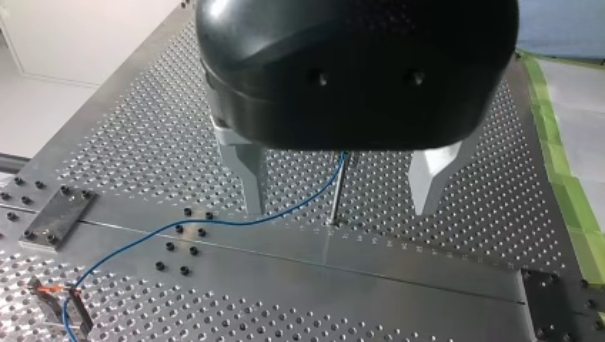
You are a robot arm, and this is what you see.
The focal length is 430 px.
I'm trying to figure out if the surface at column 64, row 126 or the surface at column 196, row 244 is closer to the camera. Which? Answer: surface at column 196, row 244
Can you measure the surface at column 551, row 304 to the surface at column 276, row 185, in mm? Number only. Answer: 389
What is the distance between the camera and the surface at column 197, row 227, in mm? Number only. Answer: 574
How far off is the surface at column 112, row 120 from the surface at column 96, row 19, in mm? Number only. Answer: 1216
